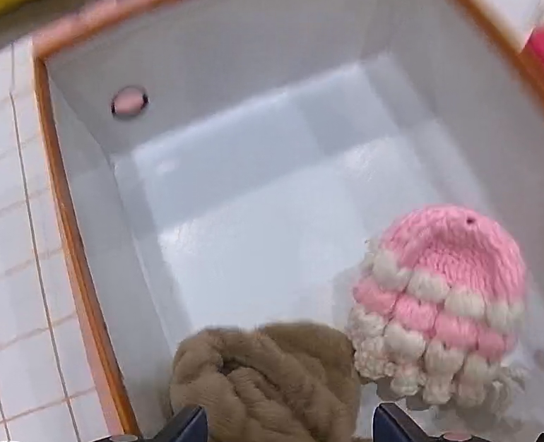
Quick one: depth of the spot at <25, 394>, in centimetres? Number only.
29.5

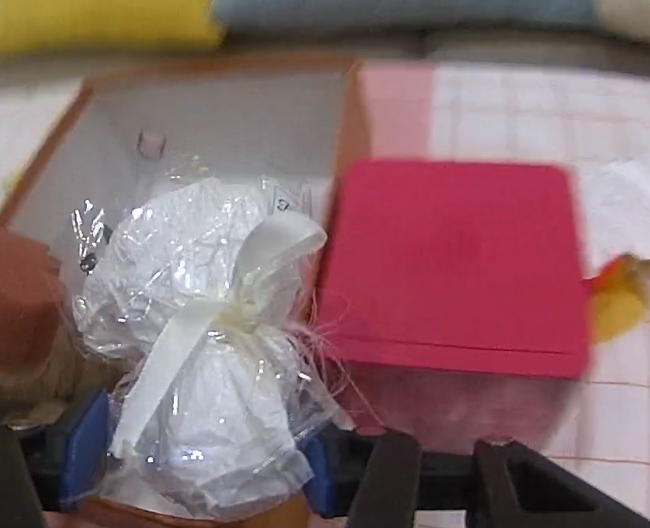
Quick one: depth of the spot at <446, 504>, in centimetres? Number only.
9.0

